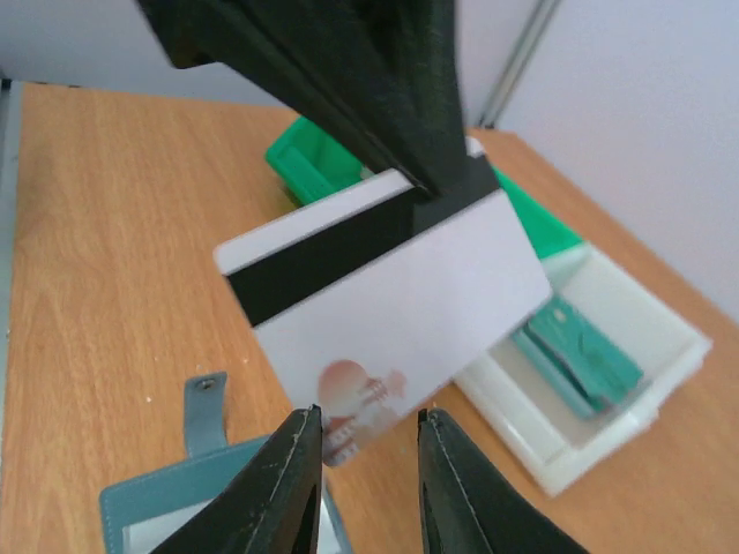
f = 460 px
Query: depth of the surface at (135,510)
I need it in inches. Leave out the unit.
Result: 8.1
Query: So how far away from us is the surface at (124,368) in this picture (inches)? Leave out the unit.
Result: 10.3
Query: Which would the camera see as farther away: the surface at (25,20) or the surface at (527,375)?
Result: surface at (25,20)
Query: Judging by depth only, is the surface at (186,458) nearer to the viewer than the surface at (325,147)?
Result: yes
